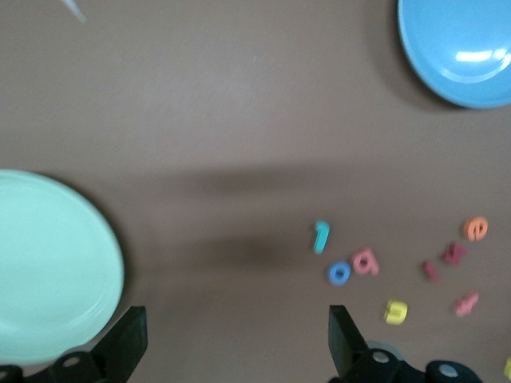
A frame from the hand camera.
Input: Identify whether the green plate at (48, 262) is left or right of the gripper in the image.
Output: left
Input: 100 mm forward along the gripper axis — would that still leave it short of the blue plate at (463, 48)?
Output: Yep
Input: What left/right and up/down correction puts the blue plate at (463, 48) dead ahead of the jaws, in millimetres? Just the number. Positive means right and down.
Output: (227, -202)
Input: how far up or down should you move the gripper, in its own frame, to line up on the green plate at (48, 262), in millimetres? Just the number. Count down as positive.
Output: 22
